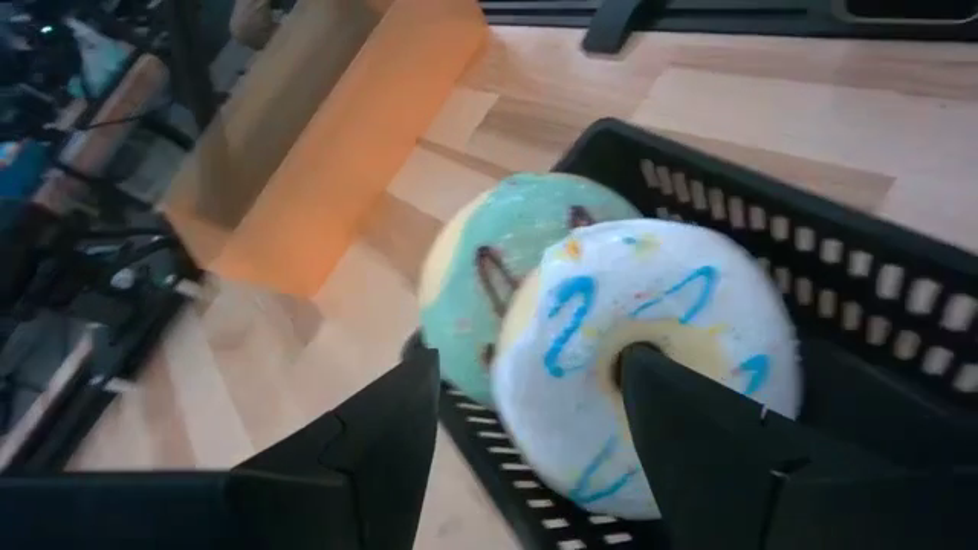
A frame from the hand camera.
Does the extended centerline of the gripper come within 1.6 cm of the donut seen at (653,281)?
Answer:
no
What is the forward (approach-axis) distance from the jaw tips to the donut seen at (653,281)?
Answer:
about 0.016 m
